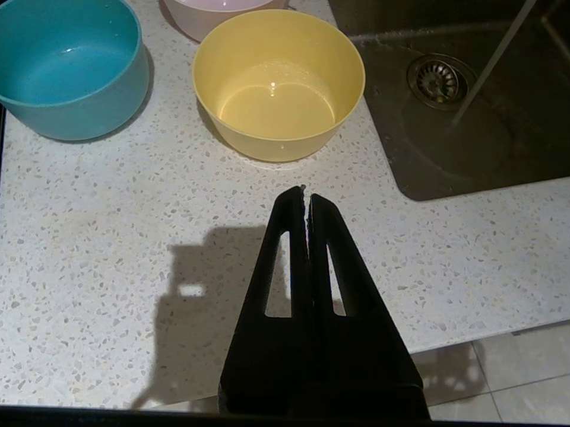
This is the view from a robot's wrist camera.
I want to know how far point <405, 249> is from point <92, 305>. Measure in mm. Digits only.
222
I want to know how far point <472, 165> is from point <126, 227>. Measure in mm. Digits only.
278
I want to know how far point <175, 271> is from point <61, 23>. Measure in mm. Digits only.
228
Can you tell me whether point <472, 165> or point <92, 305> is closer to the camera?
point <92, 305>
